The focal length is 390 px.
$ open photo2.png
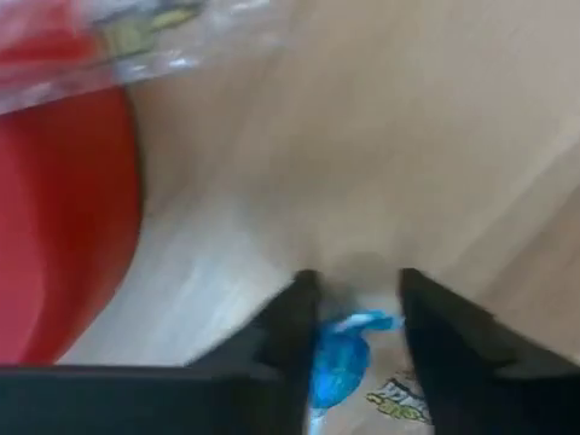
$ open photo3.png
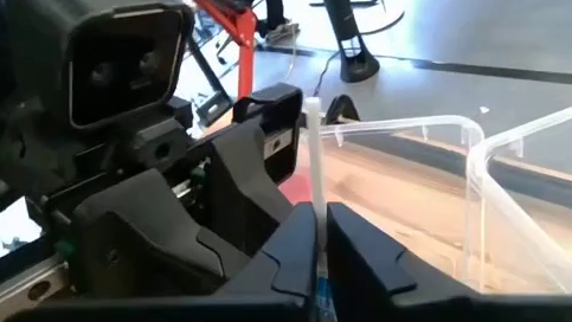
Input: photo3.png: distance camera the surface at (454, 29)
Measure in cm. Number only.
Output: 229.2
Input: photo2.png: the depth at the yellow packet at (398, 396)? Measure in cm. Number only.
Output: 11.9
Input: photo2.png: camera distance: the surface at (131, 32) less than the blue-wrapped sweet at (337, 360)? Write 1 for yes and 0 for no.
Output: 1
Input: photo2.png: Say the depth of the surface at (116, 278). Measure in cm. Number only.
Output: 9.8
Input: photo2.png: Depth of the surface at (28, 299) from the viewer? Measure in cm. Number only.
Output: 7.5
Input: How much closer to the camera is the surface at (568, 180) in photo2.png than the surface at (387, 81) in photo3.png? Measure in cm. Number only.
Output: 210.9
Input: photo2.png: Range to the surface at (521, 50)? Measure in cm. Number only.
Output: 7.0
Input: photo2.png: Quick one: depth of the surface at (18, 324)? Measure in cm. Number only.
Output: 7.8
